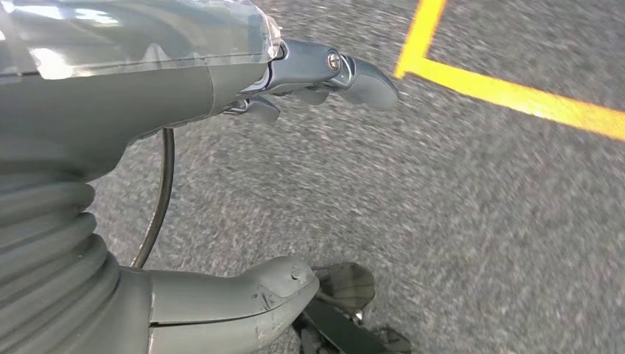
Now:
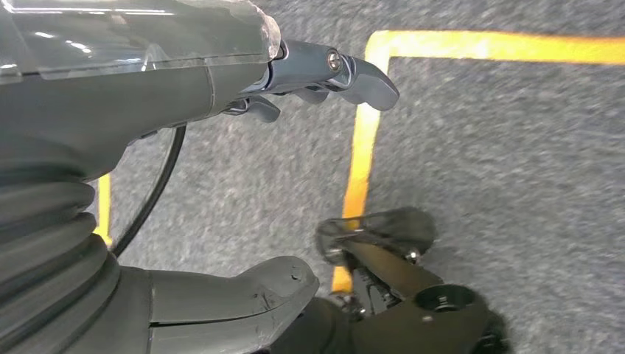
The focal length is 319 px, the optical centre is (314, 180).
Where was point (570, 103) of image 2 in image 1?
[500, 210]
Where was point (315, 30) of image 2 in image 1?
[299, 121]
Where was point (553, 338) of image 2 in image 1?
out of view
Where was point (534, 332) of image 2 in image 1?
out of view
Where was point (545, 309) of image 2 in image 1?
out of view
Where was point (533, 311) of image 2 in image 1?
out of view
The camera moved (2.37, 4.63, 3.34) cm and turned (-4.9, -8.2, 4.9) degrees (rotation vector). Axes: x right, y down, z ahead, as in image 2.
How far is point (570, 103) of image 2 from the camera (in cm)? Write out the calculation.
Same point in image 1: (500, 210)
Lens distortion: small
With the camera's turn undone = (500, 210) rotated by (4.9, 8.2, -4.9) degrees = (568, 165)
Disparity in y = 165 - 103 = 62 px
Pixels from centre = 165 - 180 = -15 px
Depth = (focal length * move down - pixels from centre * move ahead) / disparity = (319 * 4.63 - (-15) * 3.34) / 62 = (1476.97 - (-50.1)) / 62 = 1527.07 / 62 = 24.6 cm
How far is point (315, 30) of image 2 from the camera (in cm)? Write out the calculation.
Same point in image 1: (299, 121)
Lens distortion: small
With the camera's turn undone = (299, 121) rotated by (4.9, 8.2, -4.9) degrees = (339, 92)
Disparity in y = 92 - 30 = 62 px
Pixels from centre = 92 - 180 = -88 px
Depth = (focal length * move down - pixels from centre * move ahead) / disparity = (319 * 4.63 - (-88) * 3.34) / 62 = (1476.97 - (-293.92)) / 62 = 1770.89 / 62 = 28.6 cm
